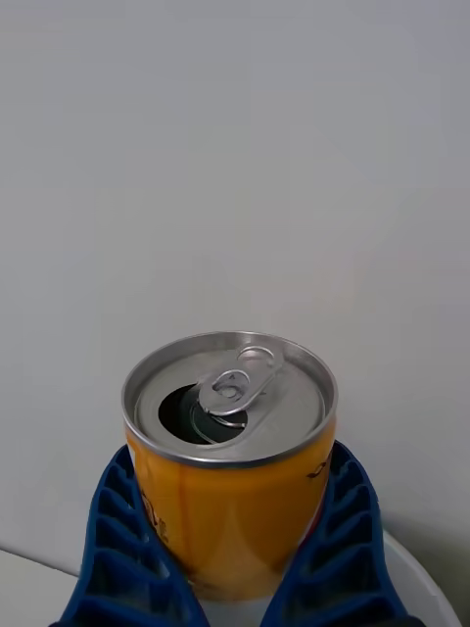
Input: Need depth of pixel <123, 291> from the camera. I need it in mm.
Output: Around 268 mm.
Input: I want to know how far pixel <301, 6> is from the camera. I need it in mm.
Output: Around 177 mm.
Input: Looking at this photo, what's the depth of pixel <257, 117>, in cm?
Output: Around 19.8 cm.
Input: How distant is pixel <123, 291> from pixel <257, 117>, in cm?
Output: Around 14.2 cm.
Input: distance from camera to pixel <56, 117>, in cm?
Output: Around 23.7 cm.
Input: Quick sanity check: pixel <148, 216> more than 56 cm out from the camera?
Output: No.
